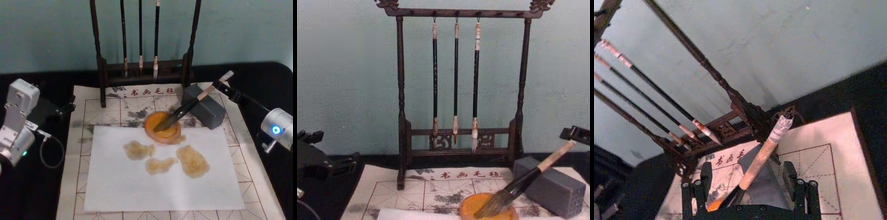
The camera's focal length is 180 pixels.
Estimate depth: the brush seen at (761, 156). Use a full sentence.
Answer: From the viewpoint of this photo, the brush seen at (761, 156) is 20.9 cm away.
Let me know the depth of the spot at (747, 14). Use a full sentence.
Answer: The distance between the lens and the spot at (747, 14) is 31.5 cm.
Say the depth of the spot at (603, 89). Use a full sentence.
Answer: The range from the camera to the spot at (603, 89) is 55.8 cm.
depth from camera for the spot at (657, 179)
Use a full sentence.
Answer: The distance between the lens and the spot at (657, 179) is 61.8 cm.
